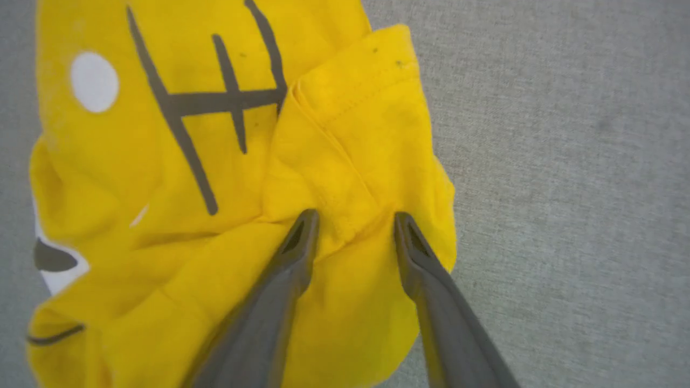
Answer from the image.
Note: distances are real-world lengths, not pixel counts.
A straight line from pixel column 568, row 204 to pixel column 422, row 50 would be 9.5cm long.
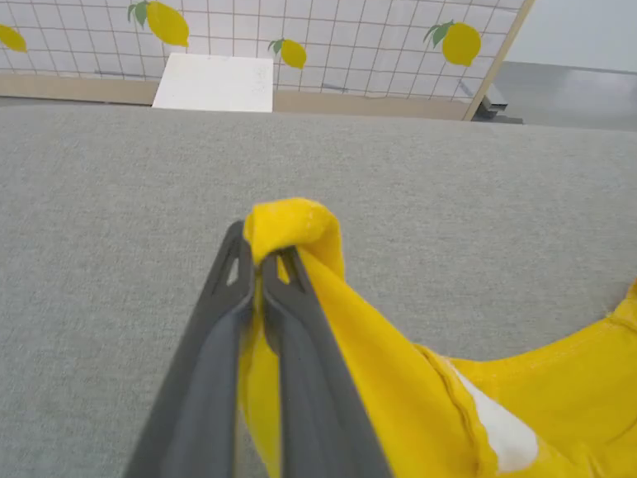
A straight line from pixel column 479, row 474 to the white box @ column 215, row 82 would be 72.8cm long.
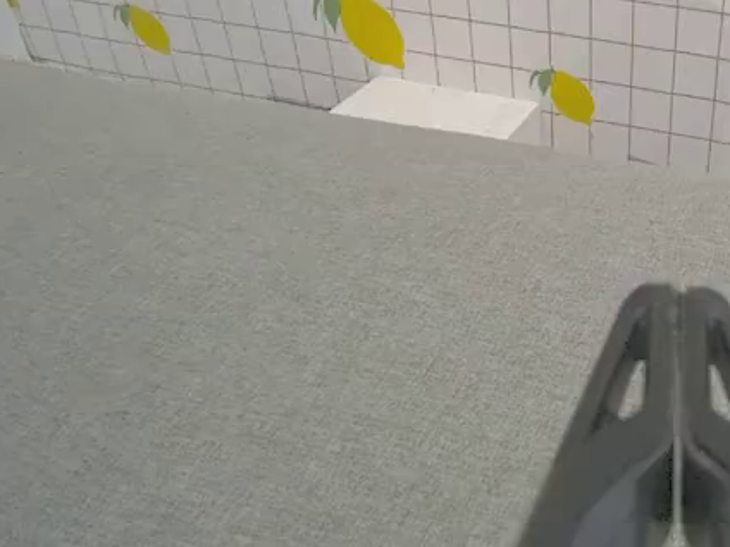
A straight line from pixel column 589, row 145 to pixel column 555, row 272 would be 67.0cm long.
